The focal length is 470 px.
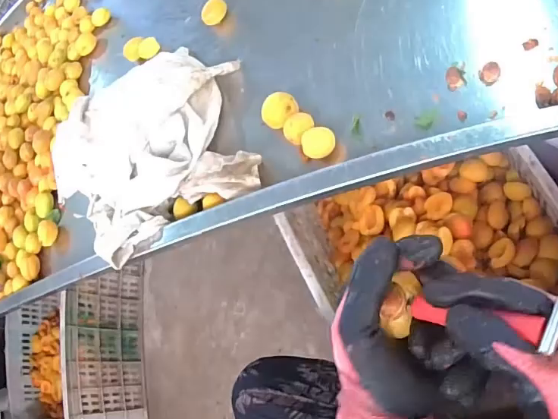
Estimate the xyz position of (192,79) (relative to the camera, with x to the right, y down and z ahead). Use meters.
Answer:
(-0.129, -0.178, 0.632)

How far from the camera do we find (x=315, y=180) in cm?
48.2

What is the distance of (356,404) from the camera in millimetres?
284

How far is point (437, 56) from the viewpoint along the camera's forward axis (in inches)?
20.26

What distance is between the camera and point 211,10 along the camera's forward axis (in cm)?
71.4

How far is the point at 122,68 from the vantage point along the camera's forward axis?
33.16 inches

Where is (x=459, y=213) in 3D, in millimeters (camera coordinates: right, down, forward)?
(249, 4, 614)

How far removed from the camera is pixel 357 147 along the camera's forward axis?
535 mm

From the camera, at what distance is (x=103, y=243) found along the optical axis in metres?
0.63

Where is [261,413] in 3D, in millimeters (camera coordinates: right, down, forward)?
(-31, 227, 501)

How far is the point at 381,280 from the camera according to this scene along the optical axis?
29.0cm

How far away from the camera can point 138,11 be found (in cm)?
89.6
